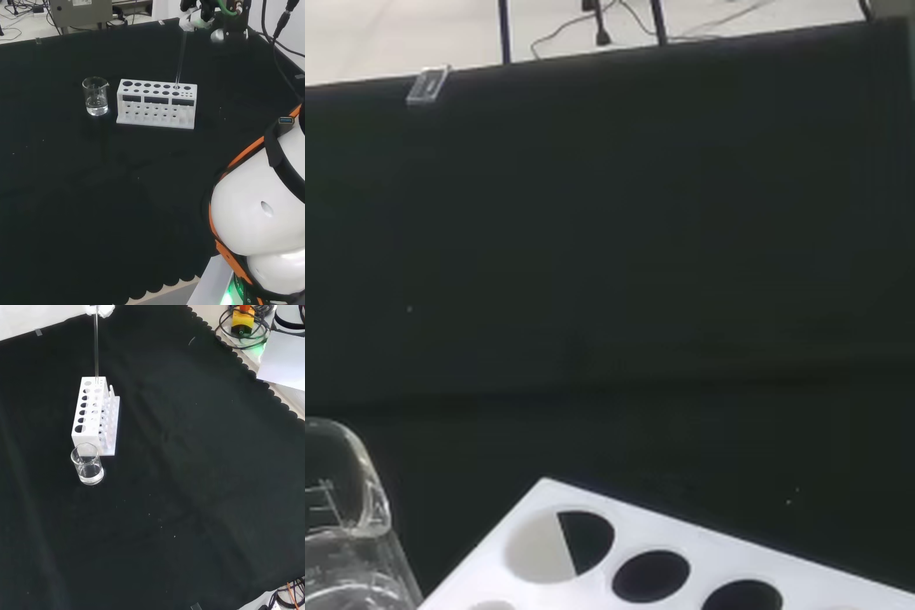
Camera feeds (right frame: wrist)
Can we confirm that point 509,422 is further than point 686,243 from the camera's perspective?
No

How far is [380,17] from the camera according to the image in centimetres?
314.6

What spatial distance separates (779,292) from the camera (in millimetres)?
637

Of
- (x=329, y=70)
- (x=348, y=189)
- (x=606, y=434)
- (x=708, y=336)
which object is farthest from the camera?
(x=329, y=70)

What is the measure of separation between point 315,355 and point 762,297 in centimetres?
21.0

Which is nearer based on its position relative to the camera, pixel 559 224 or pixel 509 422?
pixel 509 422

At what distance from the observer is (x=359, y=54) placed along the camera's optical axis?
9.840ft

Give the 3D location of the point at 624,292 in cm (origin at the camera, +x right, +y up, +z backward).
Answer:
(0.7, 0.6, -66.3)

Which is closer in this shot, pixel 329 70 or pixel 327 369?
pixel 327 369

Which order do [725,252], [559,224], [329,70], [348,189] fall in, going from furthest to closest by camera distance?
[329,70] > [348,189] > [559,224] > [725,252]

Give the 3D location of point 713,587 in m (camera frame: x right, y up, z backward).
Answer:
(0.027, -0.074, -0.367)

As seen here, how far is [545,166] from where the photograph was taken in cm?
78.3

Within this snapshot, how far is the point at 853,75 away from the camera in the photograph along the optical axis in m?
0.799

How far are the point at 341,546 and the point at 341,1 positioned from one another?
9.859 feet

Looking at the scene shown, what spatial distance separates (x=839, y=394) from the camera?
56.7 centimetres

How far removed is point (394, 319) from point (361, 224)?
10.4 centimetres

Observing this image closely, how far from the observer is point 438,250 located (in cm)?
72.9

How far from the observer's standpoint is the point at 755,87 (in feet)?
2.665

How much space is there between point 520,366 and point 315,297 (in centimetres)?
14.1

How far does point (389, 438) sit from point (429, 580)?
0.310 feet

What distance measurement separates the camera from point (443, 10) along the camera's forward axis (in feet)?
10.171

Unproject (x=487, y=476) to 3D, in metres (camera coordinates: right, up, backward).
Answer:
(-0.049, -0.069, -0.570)

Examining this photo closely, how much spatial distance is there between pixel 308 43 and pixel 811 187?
100.66 inches
